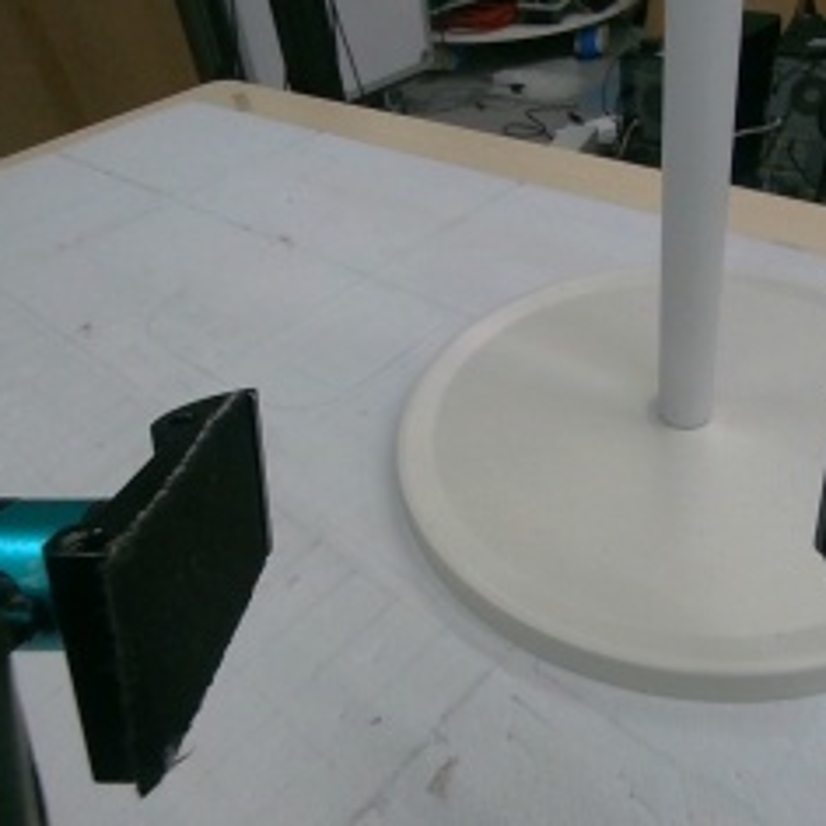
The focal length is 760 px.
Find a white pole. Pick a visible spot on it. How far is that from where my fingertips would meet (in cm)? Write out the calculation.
Where the fingertips would meet: at (524, 449), depth ≈ 11.2 cm
White pole: at (694, 197), depth ≈ 21.6 cm
Ahead = object depth - fingertip depth = 21.6 - 11.2 = 10.4 cm
Right of the fingertips ≈ 5.7 cm
Down from the fingertips ≈ -6.6 cm
Straight-line distance = √(ahead² + right² + down²) = √(10.4² + 5.7² + (-6.6)²) = 13.6 cm
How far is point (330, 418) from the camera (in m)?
0.312
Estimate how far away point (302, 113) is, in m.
0.624
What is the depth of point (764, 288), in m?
0.327
